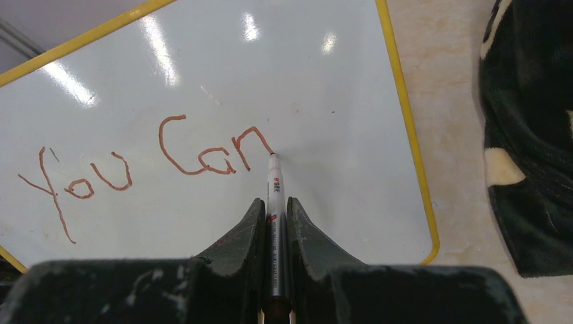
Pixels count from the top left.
the spot at pixel (x=405, y=22) depth estimate (cm) ... 43.0
the spot at pixel (x=488, y=123) to the spot at pixel (x=121, y=131) depth separation (cm) ... 12.5
the spot at pixel (x=117, y=167) depth from viewpoint (cm) ... 21.4
the spot at pixel (x=92, y=176) camera range (cm) ... 21.7
camera depth of the spot at pixel (x=105, y=42) (cm) ... 17.7
the spot at pixel (x=388, y=229) distance from lens (cm) ... 25.0
